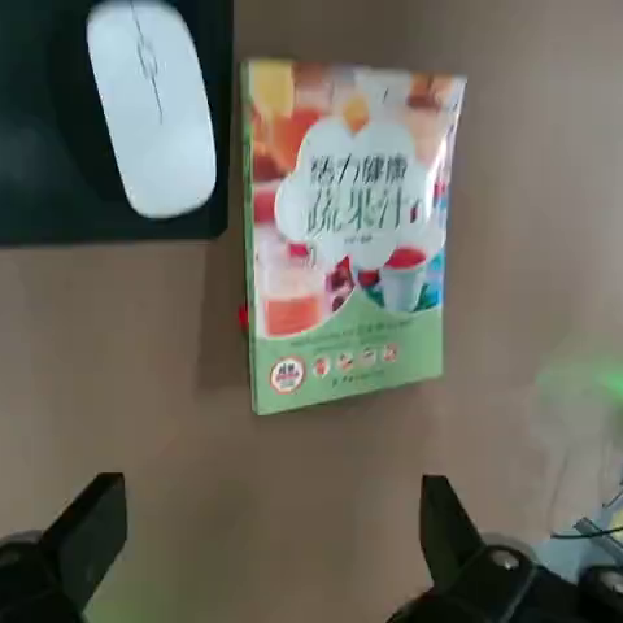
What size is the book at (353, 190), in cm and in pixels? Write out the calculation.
True size ≈ 24.0 cm
Edge pixels: (353, 66), (353, 393)
Size in pixels = 393 - 66 = 327 px
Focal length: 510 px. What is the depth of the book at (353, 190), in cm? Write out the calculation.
Depth = focal length × true size / size in pixels = 510 × 24.0 / 327 = 37.4 cm
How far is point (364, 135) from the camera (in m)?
0.354
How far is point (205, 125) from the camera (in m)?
0.292
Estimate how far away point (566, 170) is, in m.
0.494
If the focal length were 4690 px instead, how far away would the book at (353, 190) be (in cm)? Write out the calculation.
Depth = focal length × true size / size in pixels = 4690 × 24.0 / 327 = 344.2 cm
